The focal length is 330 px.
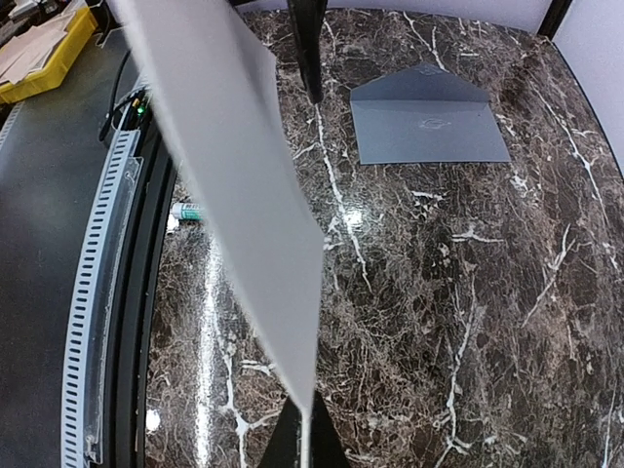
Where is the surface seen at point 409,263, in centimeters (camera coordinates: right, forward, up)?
(11.8, 35.4, -3.2)

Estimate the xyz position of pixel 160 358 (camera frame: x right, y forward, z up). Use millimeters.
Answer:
(-157, 329, -136)

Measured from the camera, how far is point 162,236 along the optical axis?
1.254 feet

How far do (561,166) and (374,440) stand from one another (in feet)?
1.483

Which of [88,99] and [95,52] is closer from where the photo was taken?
[88,99]

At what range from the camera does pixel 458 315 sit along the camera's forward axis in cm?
32.9

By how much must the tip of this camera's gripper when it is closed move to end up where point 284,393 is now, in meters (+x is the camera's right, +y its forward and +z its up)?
(-0.019, 0.219, -0.108)

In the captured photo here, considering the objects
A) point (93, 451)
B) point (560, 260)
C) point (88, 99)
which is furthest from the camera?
point (88, 99)

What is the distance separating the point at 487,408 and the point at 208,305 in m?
0.325

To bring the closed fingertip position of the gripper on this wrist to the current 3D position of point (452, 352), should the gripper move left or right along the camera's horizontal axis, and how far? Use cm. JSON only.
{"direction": "right", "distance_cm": 15.8}

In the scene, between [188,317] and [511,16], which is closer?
[188,317]

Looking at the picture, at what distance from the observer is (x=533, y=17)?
51.7 centimetres

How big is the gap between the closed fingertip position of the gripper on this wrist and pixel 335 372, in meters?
0.241

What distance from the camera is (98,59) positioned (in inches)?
21.02

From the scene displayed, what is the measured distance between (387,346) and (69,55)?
77.8 cm

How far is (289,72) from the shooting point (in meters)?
0.472

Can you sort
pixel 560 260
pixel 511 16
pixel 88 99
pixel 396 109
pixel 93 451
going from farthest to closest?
pixel 511 16 → pixel 88 99 → pixel 396 109 → pixel 560 260 → pixel 93 451

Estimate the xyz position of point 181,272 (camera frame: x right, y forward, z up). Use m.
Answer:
(-0.138, 0.365, -0.043)

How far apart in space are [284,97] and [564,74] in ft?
1.823

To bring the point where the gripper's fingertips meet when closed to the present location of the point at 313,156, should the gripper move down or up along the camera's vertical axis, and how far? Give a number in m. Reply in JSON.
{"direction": "up", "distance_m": 0.150}

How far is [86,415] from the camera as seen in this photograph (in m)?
0.300

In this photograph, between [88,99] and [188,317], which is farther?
[88,99]

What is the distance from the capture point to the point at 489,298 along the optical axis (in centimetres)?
33.3

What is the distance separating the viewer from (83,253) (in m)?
0.377

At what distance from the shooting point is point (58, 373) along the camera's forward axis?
1.046 ft

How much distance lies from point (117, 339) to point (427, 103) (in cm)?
51.4

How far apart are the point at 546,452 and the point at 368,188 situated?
392mm
